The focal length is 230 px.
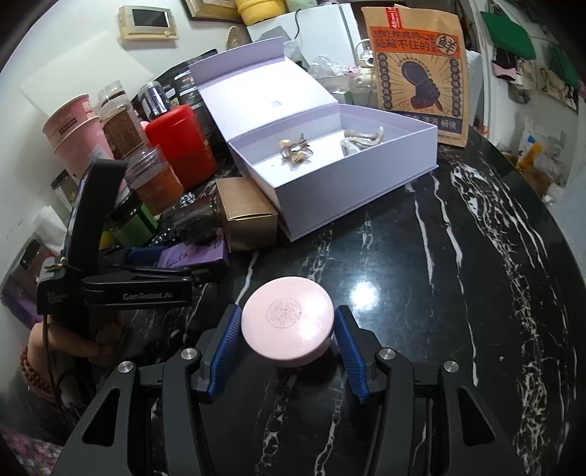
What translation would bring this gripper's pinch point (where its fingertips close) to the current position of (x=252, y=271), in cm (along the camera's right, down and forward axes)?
(-3.4, -1.7, 7.4)

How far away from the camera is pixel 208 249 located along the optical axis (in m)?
0.21

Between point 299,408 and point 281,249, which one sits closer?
point 299,408

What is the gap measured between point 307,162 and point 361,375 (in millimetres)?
305

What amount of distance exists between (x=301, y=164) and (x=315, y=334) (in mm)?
275

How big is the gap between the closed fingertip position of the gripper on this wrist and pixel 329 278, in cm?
5.7

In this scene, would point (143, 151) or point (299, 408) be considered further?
point (143, 151)

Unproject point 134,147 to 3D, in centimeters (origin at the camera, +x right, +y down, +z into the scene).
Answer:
(-25.0, -16.7, 27.5)

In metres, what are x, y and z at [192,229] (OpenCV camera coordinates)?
(-0.095, -0.020, 0.208)

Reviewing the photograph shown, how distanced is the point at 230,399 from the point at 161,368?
8.0 cm

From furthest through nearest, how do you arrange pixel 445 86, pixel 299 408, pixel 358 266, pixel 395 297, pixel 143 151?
pixel 143 151 > pixel 445 86 > pixel 358 266 > pixel 395 297 > pixel 299 408

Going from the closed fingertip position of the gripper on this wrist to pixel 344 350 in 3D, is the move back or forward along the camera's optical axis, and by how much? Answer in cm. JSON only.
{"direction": "back", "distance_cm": 3.4}

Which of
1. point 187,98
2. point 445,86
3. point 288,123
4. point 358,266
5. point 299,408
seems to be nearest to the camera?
point 299,408

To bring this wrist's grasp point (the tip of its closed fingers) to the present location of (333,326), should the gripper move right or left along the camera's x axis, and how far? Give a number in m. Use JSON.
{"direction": "right", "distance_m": 0.021}

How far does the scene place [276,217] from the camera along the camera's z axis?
0.20 m

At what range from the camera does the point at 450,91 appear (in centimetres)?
20.6

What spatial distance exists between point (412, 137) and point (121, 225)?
392 millimetres

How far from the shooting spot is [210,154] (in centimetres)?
38.1

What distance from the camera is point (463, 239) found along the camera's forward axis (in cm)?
15.8

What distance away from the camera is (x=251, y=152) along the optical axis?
0.35m

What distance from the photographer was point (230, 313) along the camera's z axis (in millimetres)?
108

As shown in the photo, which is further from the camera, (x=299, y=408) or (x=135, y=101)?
(x=135, y=101)

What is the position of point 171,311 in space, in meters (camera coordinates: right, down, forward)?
(-0.116, 0.060, 0.196)

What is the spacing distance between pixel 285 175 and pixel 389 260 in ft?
0.65

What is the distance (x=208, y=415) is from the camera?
4.71 inches

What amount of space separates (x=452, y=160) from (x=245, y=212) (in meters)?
0.29

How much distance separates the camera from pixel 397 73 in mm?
233
